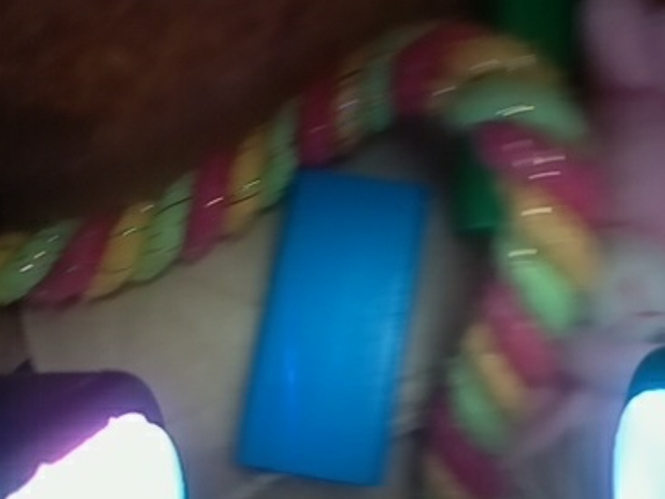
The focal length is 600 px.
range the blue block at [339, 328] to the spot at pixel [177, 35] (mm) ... 75
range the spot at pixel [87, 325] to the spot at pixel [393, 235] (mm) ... 78
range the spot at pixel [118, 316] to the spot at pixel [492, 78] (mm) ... 103
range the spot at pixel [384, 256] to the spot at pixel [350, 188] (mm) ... 17
